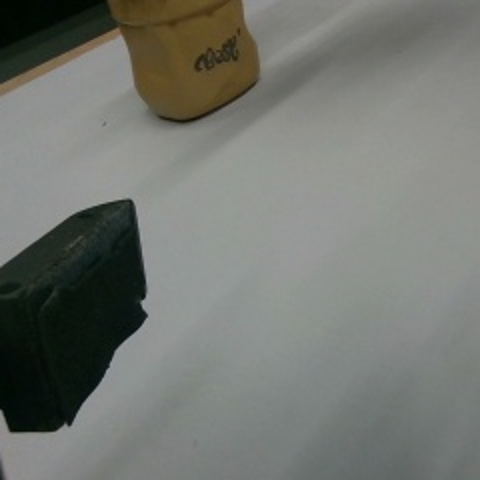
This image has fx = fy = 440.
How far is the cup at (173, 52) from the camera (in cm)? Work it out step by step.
Real size: about 7.4 cm
Edges: (132, 66), (246, 29)
Size in the image = sqrt((246 - 132)^2 + (66 - 29)^2) = 120 px
Depth = focal length * real size / size in the image = 440 * 7.4 / 120 = 27.1 cm
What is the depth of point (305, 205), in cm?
20.5
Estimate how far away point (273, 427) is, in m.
0.13
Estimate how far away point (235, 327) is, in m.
0.16
